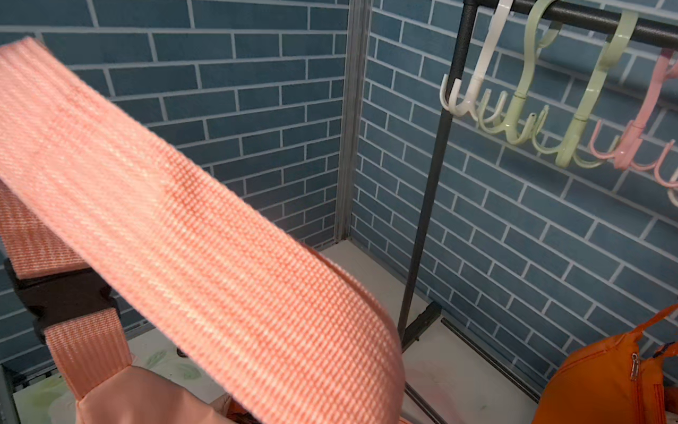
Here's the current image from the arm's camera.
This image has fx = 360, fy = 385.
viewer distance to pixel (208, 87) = 66 cm.
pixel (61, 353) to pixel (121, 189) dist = 19 cm.
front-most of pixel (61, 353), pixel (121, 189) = Pixel (121, 189).
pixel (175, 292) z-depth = 8 cm.
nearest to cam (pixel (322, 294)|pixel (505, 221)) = Pixel (322, 294).
